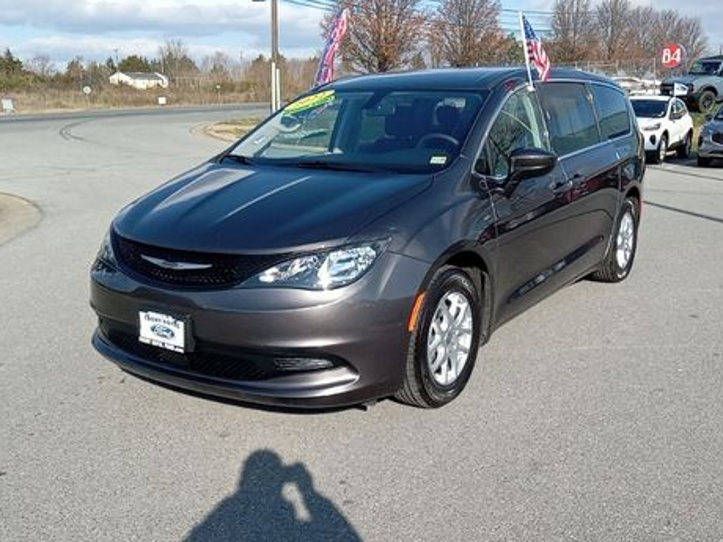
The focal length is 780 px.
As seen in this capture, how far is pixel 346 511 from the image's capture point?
10.5ft

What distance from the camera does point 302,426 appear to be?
399 cm

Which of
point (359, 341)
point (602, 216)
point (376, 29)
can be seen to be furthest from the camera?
point (376, 29)

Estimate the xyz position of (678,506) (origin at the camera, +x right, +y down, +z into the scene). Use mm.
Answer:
(1330, 990, 3177)

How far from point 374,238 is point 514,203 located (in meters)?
1.32

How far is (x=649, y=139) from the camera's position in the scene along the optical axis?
1838 cm

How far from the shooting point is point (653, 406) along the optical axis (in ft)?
13.8

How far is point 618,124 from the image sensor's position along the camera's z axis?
265 inches

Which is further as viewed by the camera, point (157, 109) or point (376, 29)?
point (157, 109)

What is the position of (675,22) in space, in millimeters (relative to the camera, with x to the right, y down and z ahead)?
(31991, -25330, 78740)

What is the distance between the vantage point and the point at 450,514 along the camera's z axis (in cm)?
316

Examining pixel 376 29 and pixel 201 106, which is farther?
pixel 201 106

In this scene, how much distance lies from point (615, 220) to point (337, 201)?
11.2ft

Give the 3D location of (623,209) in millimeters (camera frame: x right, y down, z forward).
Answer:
(2287, -536, 6715)

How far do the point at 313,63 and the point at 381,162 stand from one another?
7124cm

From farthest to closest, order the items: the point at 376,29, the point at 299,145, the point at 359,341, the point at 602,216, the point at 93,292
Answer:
the point at 376,29, the point at 602,216, the point at 299,145, the point at 93,292, the point at 359,341

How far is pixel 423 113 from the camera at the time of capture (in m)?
4.87

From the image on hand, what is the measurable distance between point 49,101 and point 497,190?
6053cm

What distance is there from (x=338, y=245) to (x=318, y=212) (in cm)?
30

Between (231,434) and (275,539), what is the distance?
970 mm

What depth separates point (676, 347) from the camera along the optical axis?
5.15 metres

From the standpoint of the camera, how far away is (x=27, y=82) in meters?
71.6

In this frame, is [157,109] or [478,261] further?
[157,109]
